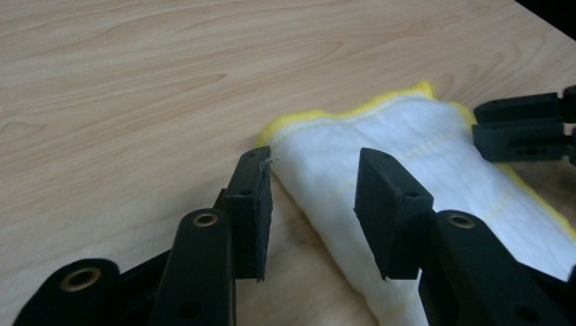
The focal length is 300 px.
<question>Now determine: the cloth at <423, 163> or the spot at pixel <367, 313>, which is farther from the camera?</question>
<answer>the cloth at <423, 163></answer>
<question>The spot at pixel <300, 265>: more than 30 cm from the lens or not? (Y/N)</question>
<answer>N</answer>
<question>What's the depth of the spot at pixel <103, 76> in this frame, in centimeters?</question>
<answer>15.6 cm</answer>
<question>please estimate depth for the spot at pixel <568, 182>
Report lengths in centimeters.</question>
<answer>19.0 cm</answer>
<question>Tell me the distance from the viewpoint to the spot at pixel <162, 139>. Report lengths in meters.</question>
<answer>0.143 m</answer>
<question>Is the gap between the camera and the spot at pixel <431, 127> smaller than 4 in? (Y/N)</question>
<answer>N</answer>
